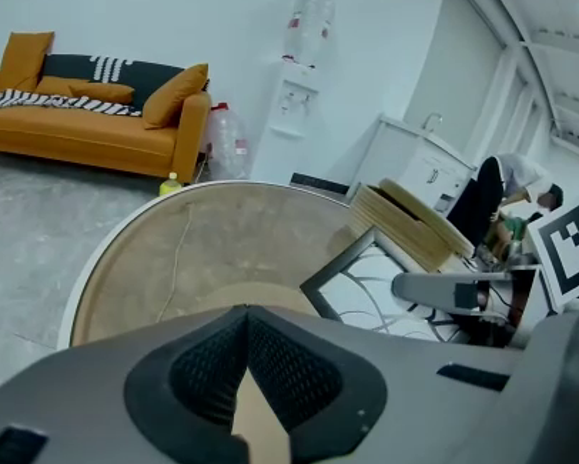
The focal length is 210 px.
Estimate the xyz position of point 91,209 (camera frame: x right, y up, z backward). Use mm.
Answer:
(-891, 81, -723)

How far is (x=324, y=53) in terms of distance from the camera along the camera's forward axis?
1.28m

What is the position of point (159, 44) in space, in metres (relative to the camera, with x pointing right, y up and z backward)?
(-0.798, 1.208, -0.908)

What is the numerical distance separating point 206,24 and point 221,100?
0.53 m

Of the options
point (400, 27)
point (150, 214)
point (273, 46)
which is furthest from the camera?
point (400, 27)

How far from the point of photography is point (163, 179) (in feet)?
3.65

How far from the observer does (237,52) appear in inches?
43.63

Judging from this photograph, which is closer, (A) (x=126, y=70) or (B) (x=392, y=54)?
(A) (x=126, y=70)

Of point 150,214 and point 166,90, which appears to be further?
point 166,90

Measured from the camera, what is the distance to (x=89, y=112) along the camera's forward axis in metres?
0.65

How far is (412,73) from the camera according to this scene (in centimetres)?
155.3

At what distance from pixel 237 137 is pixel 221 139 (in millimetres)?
102

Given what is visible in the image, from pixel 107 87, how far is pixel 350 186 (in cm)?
211.1

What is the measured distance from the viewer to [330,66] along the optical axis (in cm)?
134.8

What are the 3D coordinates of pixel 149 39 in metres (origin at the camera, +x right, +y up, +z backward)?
(-0.855, 1.239, -0.859)

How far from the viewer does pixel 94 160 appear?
0.69m

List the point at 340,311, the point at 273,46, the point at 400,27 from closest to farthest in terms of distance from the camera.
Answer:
1. the point at 340,311
2. the point at 273,46
3. the point at 400,27

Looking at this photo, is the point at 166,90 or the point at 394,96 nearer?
the point at 166,90

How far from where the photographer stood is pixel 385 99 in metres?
1.64

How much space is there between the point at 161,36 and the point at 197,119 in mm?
883

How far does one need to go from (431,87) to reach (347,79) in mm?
1009

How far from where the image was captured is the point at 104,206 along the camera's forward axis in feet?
2.53

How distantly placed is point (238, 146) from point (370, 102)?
3.994ft
